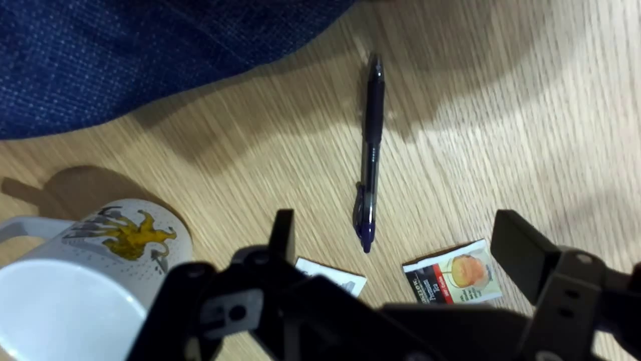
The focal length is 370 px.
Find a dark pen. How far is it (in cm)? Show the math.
Position in the image: (363, 216)
Edge pixels: (362, 246), (376, 56)
Apparent size = √((376 − 362)² + (246 − 56)²) = 191 px
Physical size ≈ 13.3 cm
Distance = focal length × physical size ÷ apparent size = 370 × 13.3 ÷ 191 = 25.8 cm
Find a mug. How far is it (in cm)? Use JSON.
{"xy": [81, 286], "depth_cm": 19.2}
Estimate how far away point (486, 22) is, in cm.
21.0
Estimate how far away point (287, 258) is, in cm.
12.8
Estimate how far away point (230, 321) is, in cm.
11.4
